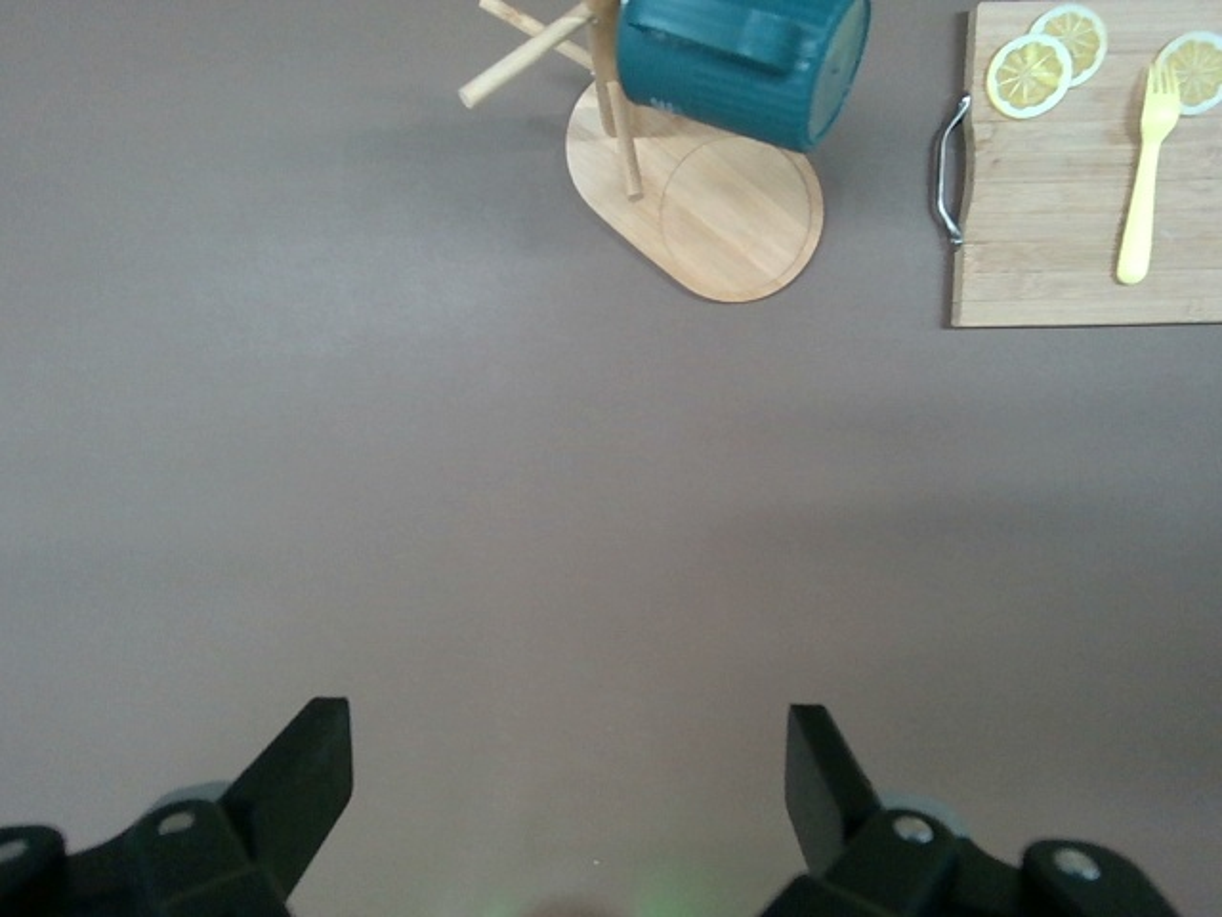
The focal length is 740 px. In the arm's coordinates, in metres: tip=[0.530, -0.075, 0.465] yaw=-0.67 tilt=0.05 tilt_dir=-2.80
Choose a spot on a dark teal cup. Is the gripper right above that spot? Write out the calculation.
Dark teal cup: pixel (753, 67)
Where the gripper would land: (620, 466)
Gap right in the picture ≈ 0.068 m
Gap up in the picture ≈ 0.210 m
Picture right, in the arm's axes = (cos(yaw), sin(yaw)) = (cos(-0.67), sin(-0.67)) = (0.784, -0.621)
Picture up, in the arm's axes = (-sin(yaw), cos(yaw)) = (0.621, 0.784)
Move = gap right × picture right + gap up × picture up = 0.068 × (0.784, -0.621) + 0.210 × (0.621, 0.784) = (0.184, 0.122) m
Target = tip + move = (0.530, -0.075) + (0.184, 0.122) = (0.714, 0.047) m
Distance to move = √(0.184² + 0.122²) = 0.221 m
Lined up (within 0.02 m)? 0.221 ≥ 0.02, so no
